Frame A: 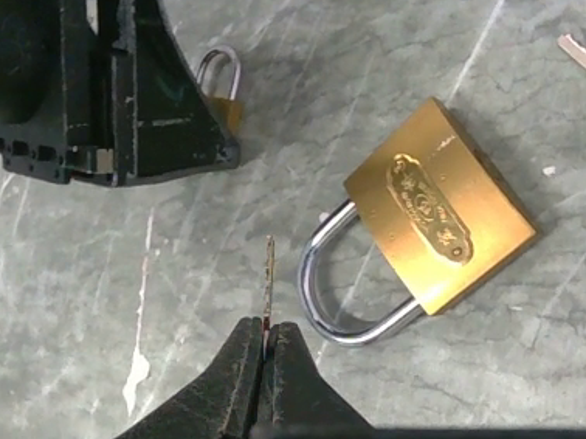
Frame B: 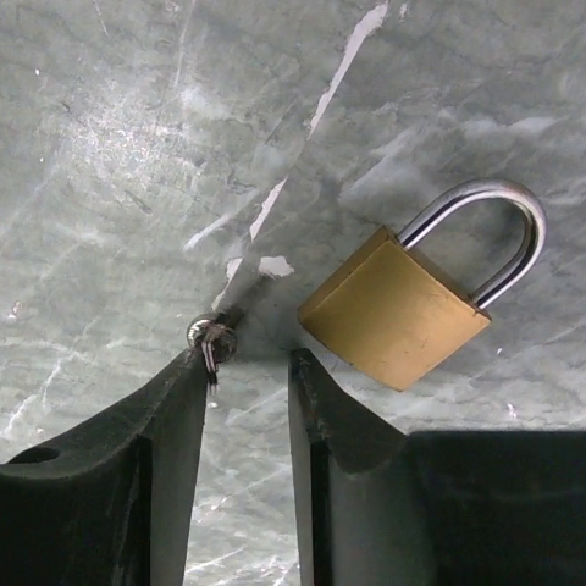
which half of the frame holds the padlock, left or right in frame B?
right
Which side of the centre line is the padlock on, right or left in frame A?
right
